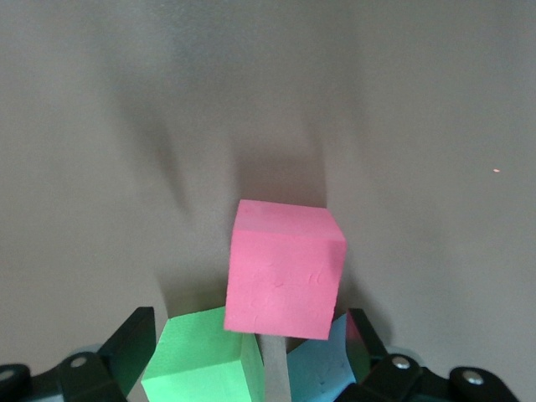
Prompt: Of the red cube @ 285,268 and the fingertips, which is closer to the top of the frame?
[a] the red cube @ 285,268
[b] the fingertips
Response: a

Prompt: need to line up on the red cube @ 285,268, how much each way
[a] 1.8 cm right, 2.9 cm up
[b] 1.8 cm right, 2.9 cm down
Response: a

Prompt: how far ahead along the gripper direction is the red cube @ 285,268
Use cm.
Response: 0.6 cm

